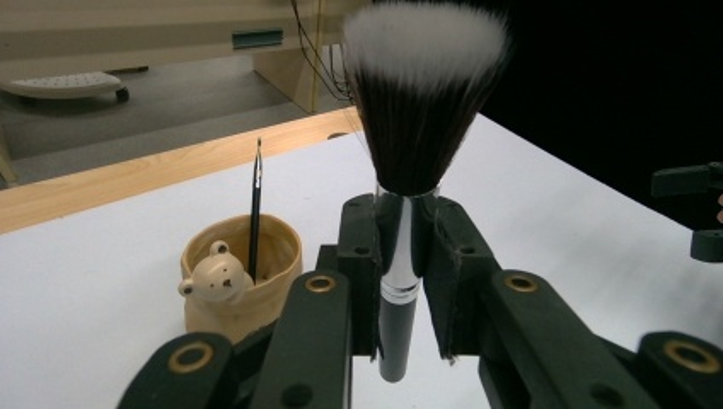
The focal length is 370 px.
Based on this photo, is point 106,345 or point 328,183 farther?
point 328,183

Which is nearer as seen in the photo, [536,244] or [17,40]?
[536,244]

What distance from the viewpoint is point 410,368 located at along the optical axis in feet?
0.92

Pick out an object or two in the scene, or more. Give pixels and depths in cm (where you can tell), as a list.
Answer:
- makeup brush (410,171): 7.7 cm
- thin black brush (258,208)

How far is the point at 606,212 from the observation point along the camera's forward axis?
1.565 ft

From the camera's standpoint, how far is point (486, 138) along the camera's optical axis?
585 millimetres

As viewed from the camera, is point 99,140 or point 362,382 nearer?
point 362,382

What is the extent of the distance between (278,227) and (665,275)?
0.42m

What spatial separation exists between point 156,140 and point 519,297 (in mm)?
1682

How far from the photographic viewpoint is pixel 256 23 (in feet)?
4.68

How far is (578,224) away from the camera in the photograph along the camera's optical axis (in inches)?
17.74

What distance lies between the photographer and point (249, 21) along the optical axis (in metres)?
1.40

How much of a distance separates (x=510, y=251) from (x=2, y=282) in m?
0.45

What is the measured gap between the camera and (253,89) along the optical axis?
6.365 ft

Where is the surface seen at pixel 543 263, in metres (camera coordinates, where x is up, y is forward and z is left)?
(-0.062, 0.390, -0.192)

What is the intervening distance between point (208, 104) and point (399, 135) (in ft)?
6.24

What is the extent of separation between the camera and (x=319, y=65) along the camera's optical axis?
1715mm

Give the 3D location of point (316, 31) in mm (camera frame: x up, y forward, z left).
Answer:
(755, 1608, 200)
